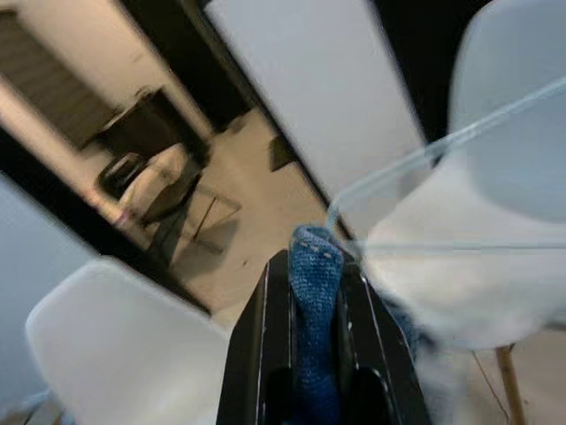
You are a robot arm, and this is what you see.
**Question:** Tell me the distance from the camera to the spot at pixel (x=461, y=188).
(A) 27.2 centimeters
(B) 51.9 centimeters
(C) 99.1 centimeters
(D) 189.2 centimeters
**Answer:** (C)

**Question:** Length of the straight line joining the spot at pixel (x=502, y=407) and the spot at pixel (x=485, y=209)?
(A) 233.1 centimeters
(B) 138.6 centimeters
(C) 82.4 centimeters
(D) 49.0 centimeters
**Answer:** (D)

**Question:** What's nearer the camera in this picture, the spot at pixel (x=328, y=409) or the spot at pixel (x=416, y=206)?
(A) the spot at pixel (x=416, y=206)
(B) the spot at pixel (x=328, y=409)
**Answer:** (B)

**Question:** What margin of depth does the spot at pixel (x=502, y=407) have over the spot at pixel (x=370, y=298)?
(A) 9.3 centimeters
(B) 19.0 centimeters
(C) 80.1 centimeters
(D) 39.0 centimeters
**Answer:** (C)

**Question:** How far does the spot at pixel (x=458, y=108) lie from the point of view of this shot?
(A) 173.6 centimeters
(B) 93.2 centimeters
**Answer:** (B)

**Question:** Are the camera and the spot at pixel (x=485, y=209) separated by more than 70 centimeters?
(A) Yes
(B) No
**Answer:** (A)

